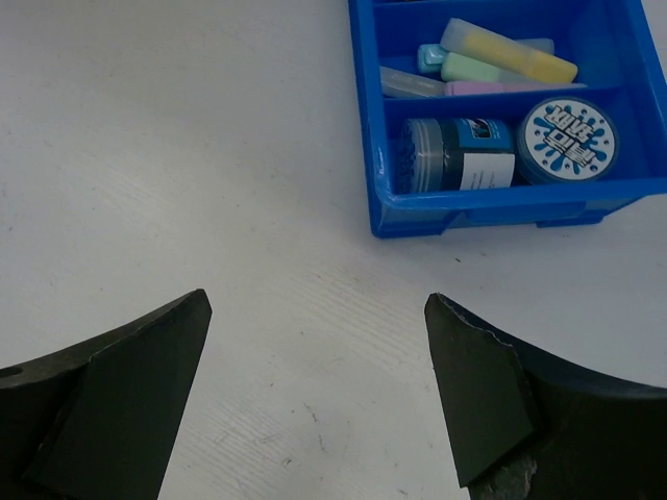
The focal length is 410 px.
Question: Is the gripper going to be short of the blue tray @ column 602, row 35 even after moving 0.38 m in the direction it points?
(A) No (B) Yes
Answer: A

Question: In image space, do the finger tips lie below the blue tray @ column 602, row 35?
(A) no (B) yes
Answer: B

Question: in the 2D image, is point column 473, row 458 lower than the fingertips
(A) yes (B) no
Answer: A

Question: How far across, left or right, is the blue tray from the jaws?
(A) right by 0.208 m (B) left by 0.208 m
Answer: A

